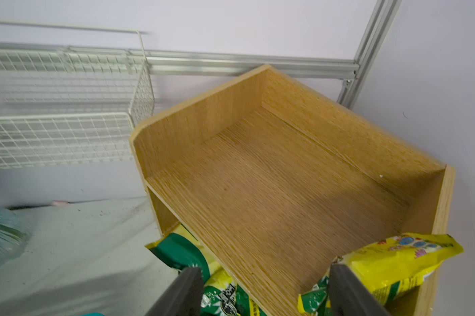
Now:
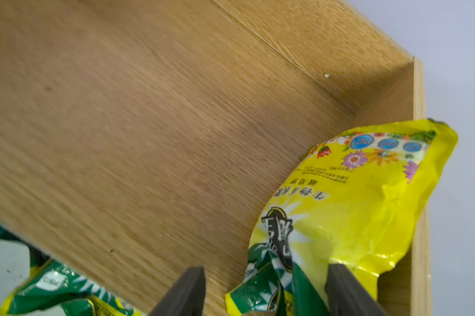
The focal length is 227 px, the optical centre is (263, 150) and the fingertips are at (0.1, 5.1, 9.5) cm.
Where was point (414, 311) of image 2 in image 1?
out of view
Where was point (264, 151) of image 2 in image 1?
[334, 228]
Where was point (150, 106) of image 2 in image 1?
[268, 198]
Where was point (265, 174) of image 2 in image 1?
[334, 244]
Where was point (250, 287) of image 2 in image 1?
[313, 295]
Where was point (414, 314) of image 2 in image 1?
out of view
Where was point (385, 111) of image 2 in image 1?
[425, 205]
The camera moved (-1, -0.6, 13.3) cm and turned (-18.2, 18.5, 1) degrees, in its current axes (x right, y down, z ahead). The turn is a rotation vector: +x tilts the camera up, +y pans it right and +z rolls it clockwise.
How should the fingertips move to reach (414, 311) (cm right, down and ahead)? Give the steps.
Same point in image 1: out of view, so can't triangulate
Depth: about 9.1 cm
Right of the camera: about 6.1 cm
Down from the camera: about 6.0 cm
From the fingertips = (right, down, depth) - fingertips = (6.1, 6.0, 9.1) - (0.1, 5.1, 9.5) = (6.0, 0.9, -0.4) cm
Between the fingers? no
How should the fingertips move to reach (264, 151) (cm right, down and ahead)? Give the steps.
Same point in image 1: (334, 228)
Lens distortion: small
With the camera's turn undone = (334, 228) rotated by (18.2, -18.5, -1) degrees = (257, 150)
Disparity in x = 257 - 264 = -7 px, too small to triangulate
Depth: about 19.6 cm
Right of the camera = (x - centre x) * depth / focal length = (264 - 263) * 19.6 / 227 = 0.1 cm
Down from the camera = (y - centre y) * depth / focal length = (151 - 150) * 19.6 / 227 = 0.1 cm
From the fingertips = (right, down, depth) - fingertips = (0.1, 0.1, 19.6) - (0.1, 5.1, 9.5) = (0.0, -5.0, 10.1) cm
Between the fingers? no
